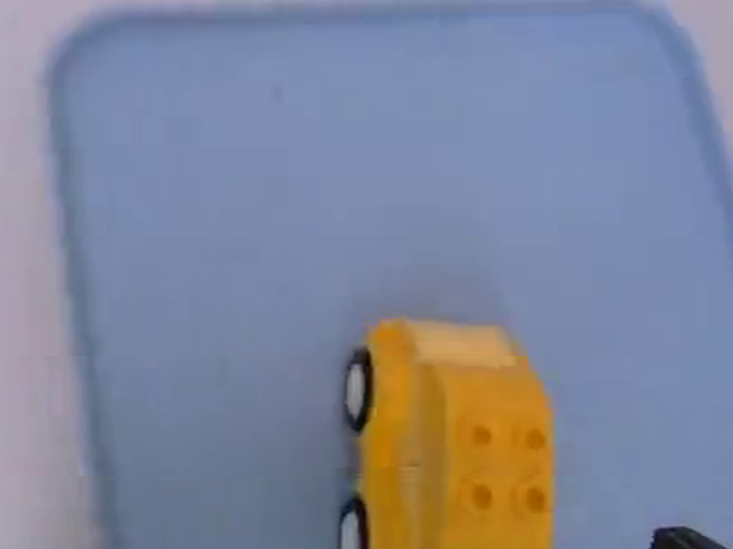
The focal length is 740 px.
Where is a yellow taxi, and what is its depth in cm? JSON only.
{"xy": [486, 474], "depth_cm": 20.0}
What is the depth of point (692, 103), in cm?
31.9
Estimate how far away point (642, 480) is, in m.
0.275
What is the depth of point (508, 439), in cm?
20.4
